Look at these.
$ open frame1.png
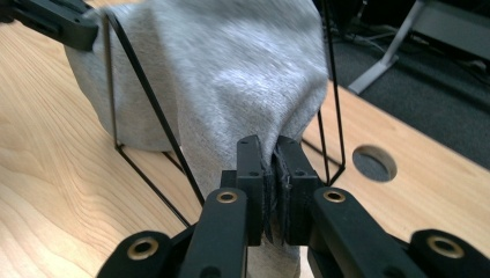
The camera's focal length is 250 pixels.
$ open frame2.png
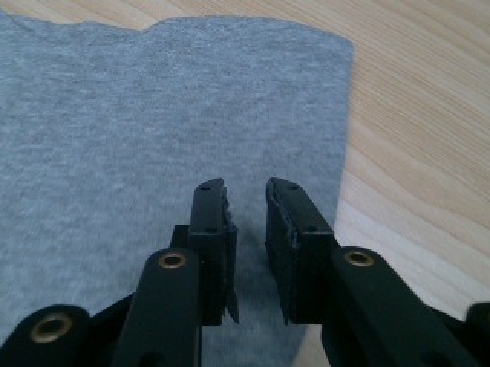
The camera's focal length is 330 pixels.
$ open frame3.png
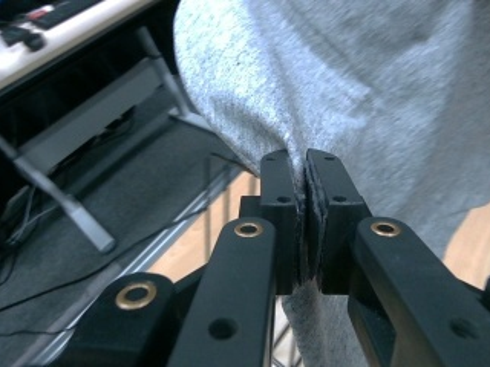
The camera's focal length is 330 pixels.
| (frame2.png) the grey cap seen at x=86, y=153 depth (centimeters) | 13.7 |
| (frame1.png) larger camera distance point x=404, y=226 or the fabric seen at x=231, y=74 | point x=404, y=226 |
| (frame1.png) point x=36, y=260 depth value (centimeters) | 20.2 |
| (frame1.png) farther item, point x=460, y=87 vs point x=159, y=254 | point x=460, y=87 |
